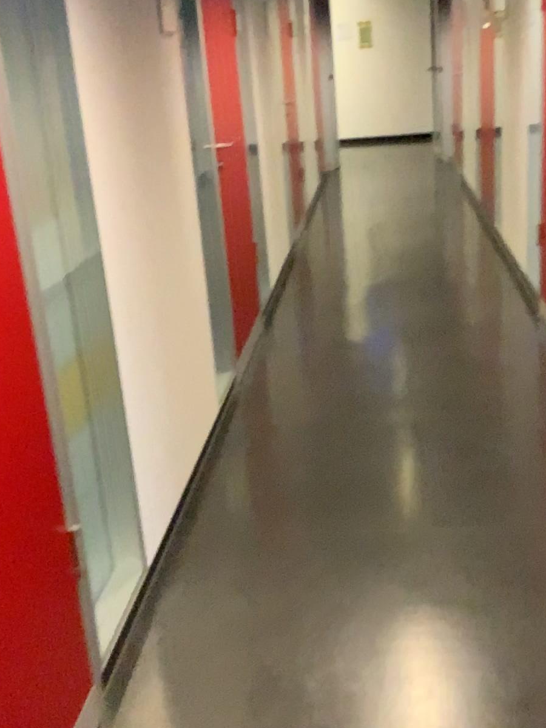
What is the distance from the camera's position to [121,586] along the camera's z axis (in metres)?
2.65

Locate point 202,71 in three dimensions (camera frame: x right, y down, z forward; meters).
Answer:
(-0.28, -1.18, 3.98)

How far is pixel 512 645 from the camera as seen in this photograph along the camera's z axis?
2.36m

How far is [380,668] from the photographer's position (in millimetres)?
2315

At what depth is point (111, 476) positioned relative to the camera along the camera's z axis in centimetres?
259

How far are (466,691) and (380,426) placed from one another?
5.46ft

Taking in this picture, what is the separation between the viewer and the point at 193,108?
3.91 meters

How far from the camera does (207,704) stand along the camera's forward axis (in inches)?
88.8

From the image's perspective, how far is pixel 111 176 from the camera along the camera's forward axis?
2.60 metres

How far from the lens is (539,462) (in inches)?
132

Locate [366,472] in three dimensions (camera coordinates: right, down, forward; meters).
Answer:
(0.33, 0.38, 3.40)

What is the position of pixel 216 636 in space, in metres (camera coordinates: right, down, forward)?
(-0.15, 0.70, 2.52)

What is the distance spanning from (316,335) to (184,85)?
1.59 meters

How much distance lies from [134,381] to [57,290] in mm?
543

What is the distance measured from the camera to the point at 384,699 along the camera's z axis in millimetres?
2201

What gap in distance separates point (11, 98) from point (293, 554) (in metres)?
1.50
